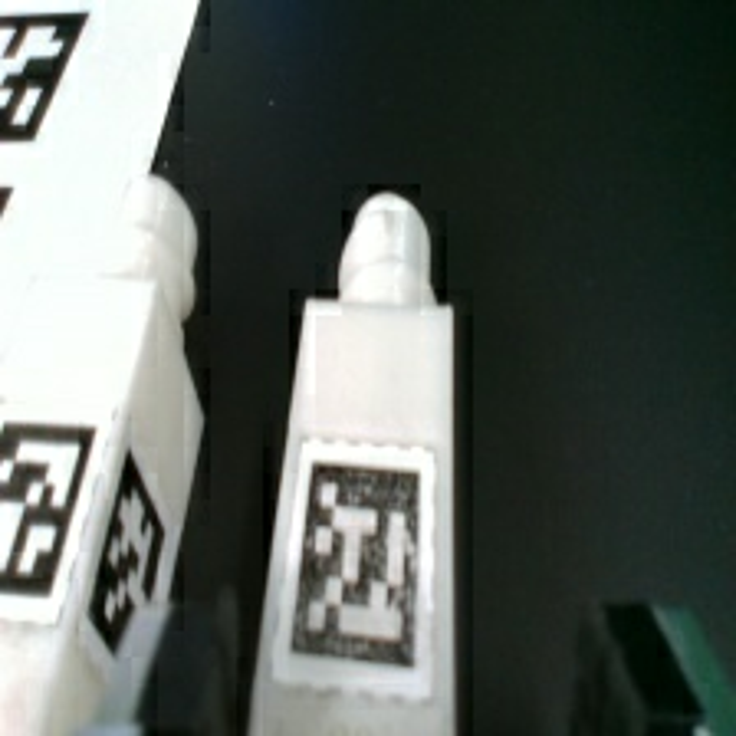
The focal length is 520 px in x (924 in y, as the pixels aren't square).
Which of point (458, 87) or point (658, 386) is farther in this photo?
point (458, 87)

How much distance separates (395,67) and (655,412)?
0.108 metres

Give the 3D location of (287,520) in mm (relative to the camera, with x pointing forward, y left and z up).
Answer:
(85, 14, -15)

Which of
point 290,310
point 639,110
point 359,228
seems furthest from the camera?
point 639,110

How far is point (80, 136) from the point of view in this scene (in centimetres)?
18.0

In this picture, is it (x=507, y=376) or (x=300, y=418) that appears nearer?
(x=300, y=418)

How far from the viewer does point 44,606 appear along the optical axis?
0.278ft

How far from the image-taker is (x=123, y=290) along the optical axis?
0.360 ft

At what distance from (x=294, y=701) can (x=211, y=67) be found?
0.512 feet

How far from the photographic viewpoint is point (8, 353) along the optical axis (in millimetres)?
105

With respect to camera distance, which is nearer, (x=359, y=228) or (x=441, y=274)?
(x=359, y=228)

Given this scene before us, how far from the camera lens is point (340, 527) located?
0.084m

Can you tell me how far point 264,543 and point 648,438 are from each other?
0.306 ft

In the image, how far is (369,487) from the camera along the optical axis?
8.6 centimetres

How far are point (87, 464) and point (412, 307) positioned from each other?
0.062m

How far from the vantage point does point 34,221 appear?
165 mm

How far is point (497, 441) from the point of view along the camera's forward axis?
0.128 m

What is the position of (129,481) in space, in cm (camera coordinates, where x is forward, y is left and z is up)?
(10.1, 4.7, -1.3)

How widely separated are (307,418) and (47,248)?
0.373 ft

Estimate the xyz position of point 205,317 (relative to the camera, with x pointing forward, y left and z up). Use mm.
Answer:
(149, 48, 7)

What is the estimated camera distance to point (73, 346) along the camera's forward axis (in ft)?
0.344

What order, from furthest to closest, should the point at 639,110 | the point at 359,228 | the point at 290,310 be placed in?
the point at 639,110
the point at 290,310
the point at 359,228

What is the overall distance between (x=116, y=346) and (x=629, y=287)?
128 millimetres
